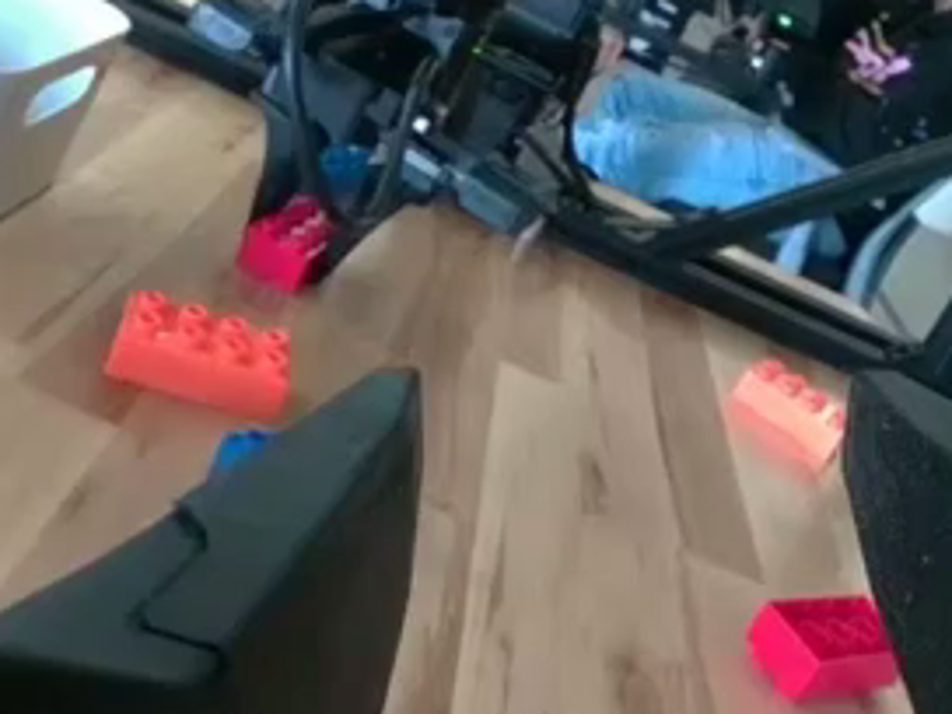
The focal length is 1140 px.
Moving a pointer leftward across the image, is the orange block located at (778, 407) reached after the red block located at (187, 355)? No.
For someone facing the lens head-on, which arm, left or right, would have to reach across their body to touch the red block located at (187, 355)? Left.
